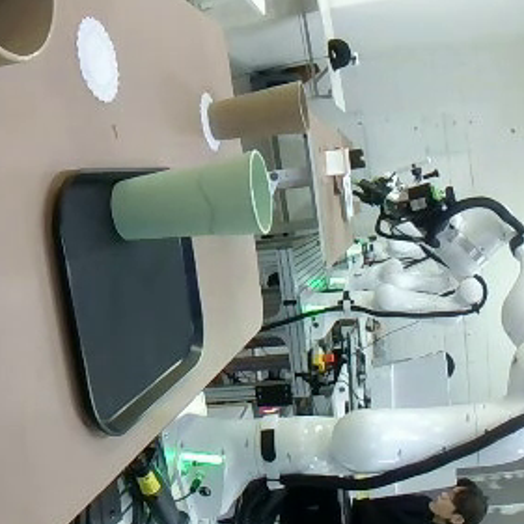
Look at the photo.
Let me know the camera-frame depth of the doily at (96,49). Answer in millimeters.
The doily at (96,49) sits about 697 mm away.
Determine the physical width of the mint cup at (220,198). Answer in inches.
I'd estimate 2.7 in.
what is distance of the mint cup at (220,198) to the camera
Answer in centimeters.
Approximately 65.4 cm.
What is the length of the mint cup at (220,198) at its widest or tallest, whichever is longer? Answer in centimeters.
Estimated 16.9 cm.
